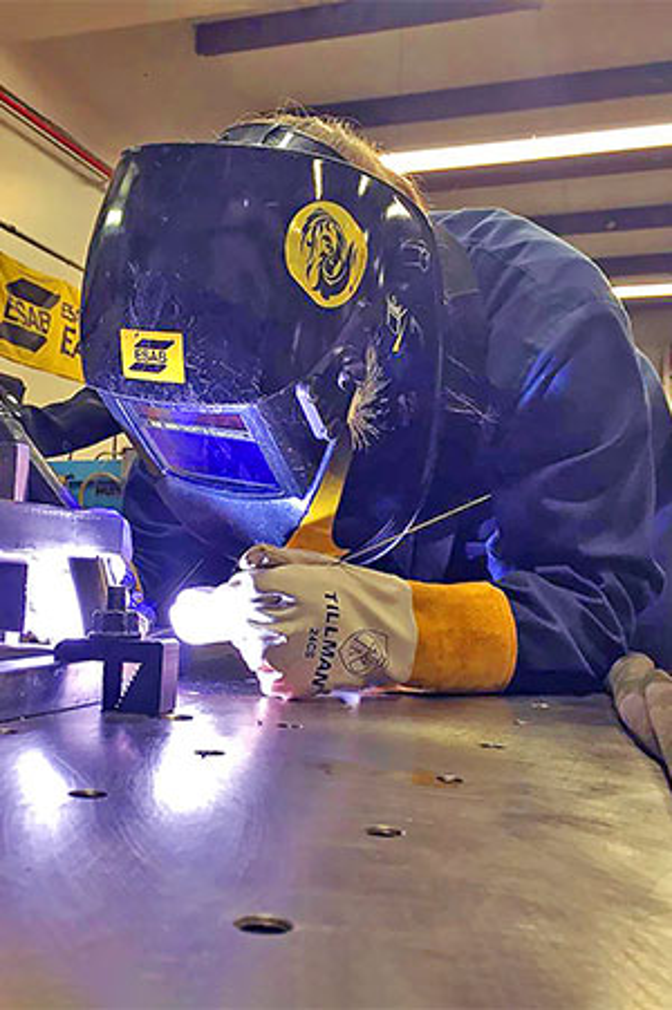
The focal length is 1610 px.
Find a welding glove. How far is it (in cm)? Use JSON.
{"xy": [359, 625], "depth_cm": 117.6}
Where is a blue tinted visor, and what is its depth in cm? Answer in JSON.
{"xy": [229, 444], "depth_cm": 122.0}
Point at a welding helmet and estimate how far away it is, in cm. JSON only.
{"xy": [267, 339], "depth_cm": 113.9}
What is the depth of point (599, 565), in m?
1.257
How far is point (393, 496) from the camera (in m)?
1.282
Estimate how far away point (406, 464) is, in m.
1.277
